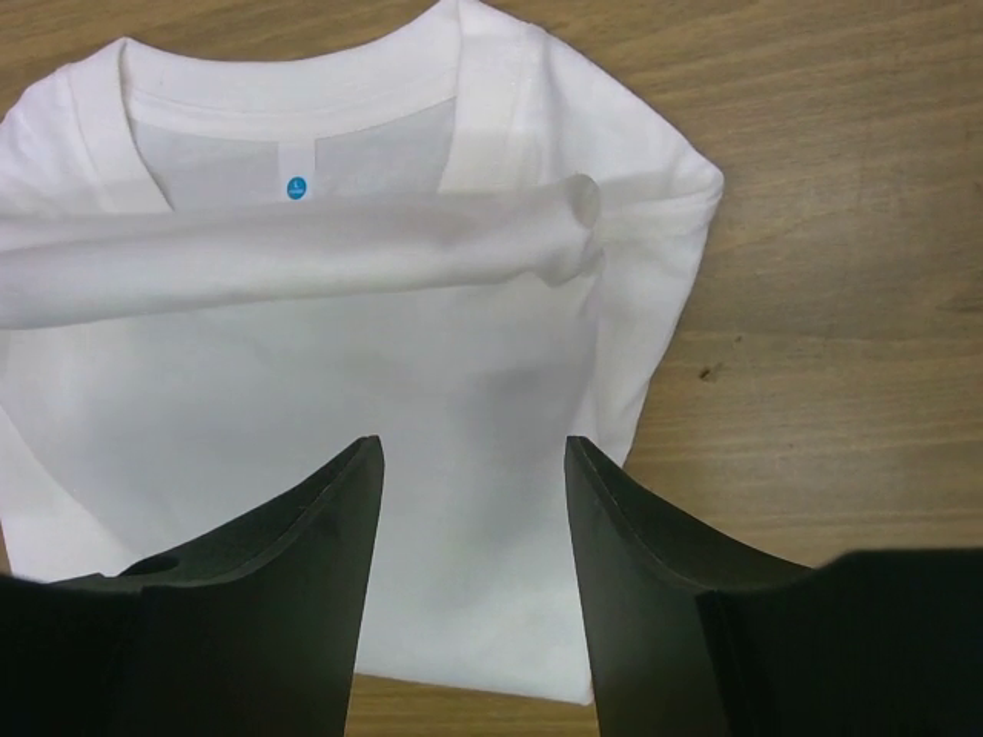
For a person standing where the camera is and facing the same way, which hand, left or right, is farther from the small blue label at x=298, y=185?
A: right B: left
A
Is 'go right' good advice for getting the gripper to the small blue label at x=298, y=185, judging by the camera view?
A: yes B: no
B
